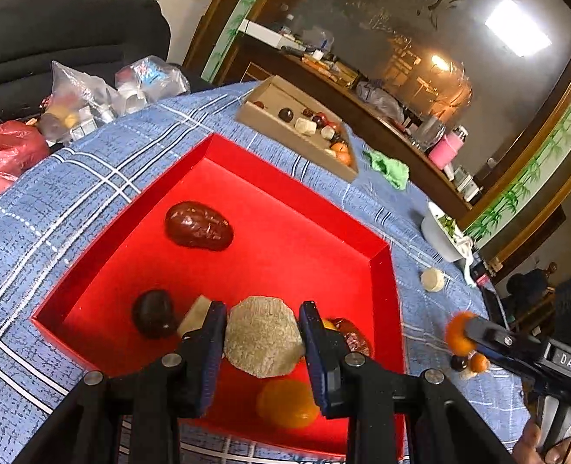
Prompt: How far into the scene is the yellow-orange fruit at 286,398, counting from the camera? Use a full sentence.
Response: The distance from the camera to the yellow-orange fruit at 286,398 is 124 millimetres.

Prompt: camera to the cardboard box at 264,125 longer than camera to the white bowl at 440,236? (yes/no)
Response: No.

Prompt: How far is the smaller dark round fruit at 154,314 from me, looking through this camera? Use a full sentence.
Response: The smaller dark round fruit at 154,314 appears at a camera distance of 123 millimetres.

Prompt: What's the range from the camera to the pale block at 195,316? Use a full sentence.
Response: The distance between the lens and the pale block at 195,316 is 131 millimetres.

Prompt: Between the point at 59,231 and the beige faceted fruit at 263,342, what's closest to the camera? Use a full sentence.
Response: Comparing the point at 59,231 and the beige faceted fruit at 263,342, the smaller distance from the camera belongs to the beige faceted fruit at 263,342.

